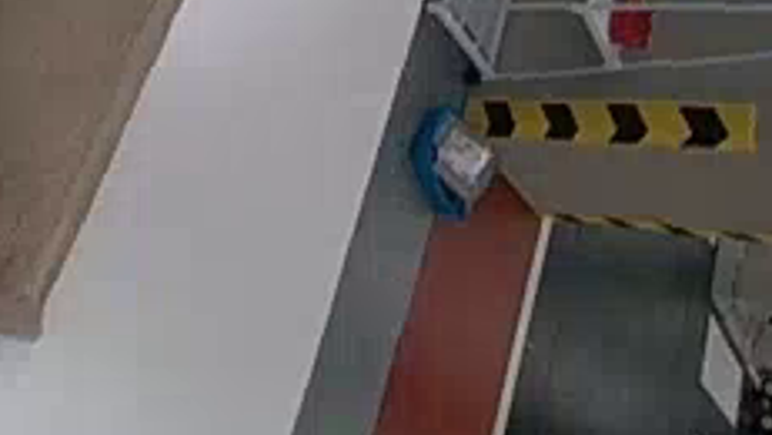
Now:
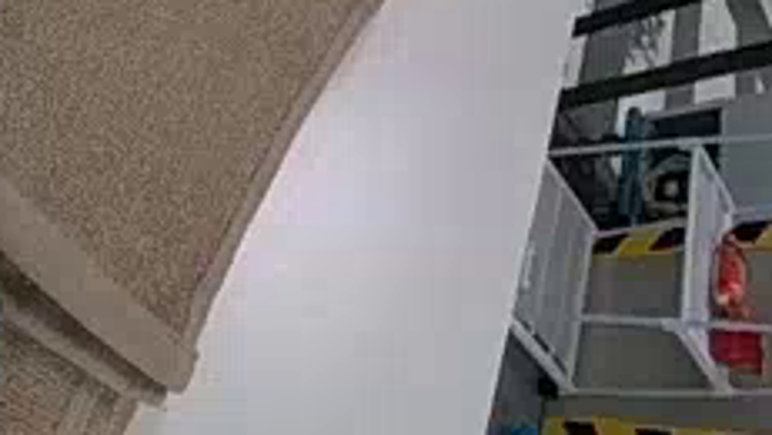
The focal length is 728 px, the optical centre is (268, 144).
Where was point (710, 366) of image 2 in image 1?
[605, 45]
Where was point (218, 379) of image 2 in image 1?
out of view
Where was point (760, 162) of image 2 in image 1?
out of view
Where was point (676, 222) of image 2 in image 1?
out of view
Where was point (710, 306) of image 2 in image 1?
out of view
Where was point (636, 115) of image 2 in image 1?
out of view
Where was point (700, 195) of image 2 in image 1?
out of view
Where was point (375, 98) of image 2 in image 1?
out of view
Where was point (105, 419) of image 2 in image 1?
out of view
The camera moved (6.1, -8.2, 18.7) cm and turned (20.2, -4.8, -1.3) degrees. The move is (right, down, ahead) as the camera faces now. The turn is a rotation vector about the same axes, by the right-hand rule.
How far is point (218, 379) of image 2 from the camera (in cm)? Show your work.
Match in image 1: out of view, so can't triangulate
Estimated depth ≈ 26.4 cm
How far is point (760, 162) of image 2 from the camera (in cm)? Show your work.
Match in image 1: out of view, so can't triangulate
Estimated depth ≈ 204.6 cm
